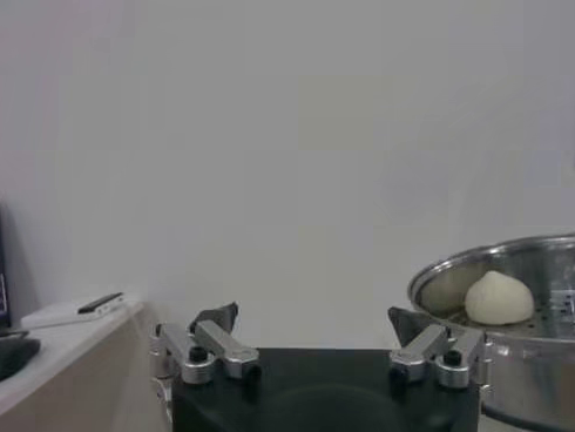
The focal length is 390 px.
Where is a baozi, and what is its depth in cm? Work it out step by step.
Pixel: (496, 297)
Edges: (499, 272), (499, 324)
Size in the image = 324 - 272 = 52 px
Real size ≈ 6.2 cm
Distance from the camera = focal length × real size / size in the image = 390 × 6.2 / 52 = 46.5 cm
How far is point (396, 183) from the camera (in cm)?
68.2
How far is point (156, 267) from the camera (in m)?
0.742
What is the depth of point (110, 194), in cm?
73.4
